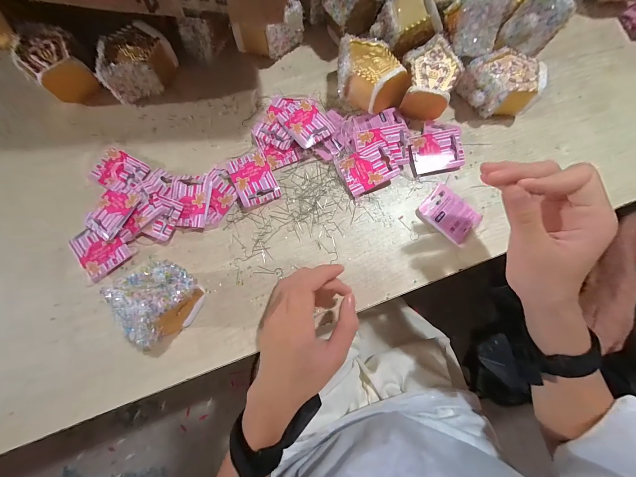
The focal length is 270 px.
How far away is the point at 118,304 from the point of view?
211 millimetres

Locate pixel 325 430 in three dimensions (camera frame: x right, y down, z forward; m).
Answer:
(0.011, 0.261, 0.372)

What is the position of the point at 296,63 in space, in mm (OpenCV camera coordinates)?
(-29, -231, 360)

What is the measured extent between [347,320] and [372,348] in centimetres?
21.8

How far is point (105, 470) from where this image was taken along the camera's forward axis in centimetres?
92.6

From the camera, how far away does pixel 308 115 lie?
322 mm

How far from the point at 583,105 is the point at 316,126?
1.137ft

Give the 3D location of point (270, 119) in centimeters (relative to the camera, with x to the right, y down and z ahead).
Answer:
(-5.7, -14.1, 32.3)

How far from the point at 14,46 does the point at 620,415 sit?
2.364ft

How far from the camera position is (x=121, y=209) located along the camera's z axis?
294mm

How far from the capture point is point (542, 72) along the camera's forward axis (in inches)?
12.10

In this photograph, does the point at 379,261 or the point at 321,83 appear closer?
the point at 379,261

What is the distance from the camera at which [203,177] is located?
0.308m

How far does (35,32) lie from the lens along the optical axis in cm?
30.9

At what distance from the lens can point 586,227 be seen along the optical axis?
0.645 feet

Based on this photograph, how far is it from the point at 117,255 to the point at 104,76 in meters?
0.197

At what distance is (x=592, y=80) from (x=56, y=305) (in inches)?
27.69

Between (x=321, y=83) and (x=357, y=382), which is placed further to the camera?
(x=357, y=382)

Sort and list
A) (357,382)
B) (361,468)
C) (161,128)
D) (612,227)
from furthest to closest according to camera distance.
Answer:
(357,382), (161,128), (361,468), (612,227)

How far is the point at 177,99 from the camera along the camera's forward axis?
0.341 metres

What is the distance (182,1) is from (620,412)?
0.536 meters

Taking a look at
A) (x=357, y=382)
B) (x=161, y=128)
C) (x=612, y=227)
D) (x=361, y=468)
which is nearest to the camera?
(x=612, y=227)

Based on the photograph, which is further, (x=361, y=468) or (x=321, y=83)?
(x=321, y=83)
